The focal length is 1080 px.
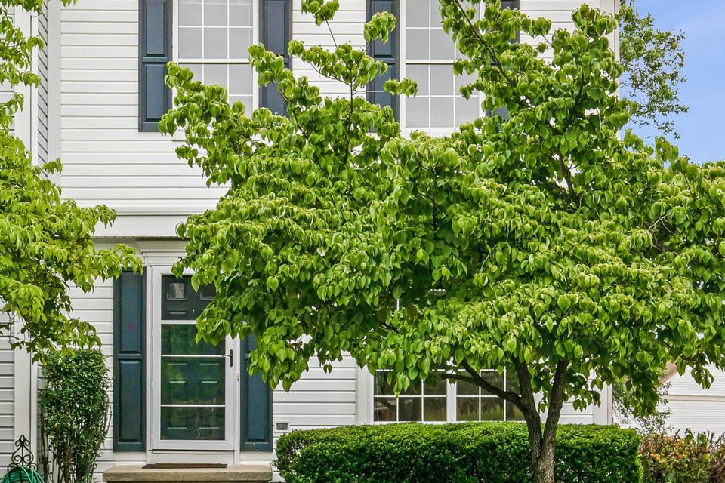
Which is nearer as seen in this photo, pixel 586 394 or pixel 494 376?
pixel 586 394

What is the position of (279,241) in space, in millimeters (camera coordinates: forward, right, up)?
(7418, -579, 3)

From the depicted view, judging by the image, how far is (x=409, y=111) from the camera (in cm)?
1258

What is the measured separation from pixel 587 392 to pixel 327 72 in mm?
3349

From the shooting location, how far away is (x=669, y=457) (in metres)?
12.4

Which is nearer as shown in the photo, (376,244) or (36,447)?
(376,244)

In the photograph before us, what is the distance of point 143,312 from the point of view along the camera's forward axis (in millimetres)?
12203

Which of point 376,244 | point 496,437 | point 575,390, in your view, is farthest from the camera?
point 496,437

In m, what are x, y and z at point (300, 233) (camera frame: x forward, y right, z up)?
(7.32, -0.42, 0.05)

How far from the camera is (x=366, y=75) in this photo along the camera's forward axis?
7921 millimetres

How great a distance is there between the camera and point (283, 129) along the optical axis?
7.99 meters

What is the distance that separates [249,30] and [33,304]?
19.0 feet

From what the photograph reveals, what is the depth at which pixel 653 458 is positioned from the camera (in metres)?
12.3

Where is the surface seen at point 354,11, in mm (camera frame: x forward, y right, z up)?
(12731, -100, 2715)

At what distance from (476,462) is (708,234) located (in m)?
4.20

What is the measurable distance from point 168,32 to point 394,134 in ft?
18.4

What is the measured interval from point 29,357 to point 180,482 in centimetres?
207

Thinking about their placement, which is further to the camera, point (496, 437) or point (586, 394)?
point (496, 437)

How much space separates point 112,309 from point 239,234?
5.34m

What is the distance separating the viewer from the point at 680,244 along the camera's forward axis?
25.1 feet

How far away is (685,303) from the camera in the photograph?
7.10 m

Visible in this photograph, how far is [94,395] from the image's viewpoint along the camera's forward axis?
37.4 feet

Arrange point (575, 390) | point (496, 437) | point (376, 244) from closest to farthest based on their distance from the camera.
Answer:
1. point (376, 244)
2. point (575, 390)
3. point (496, 437)
